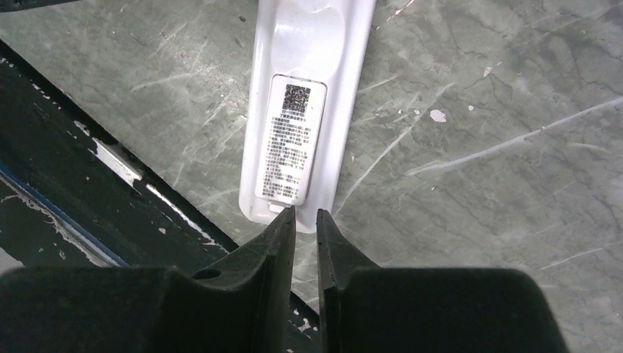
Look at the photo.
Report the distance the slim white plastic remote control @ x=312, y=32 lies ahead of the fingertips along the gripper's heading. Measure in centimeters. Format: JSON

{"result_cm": 4.6}

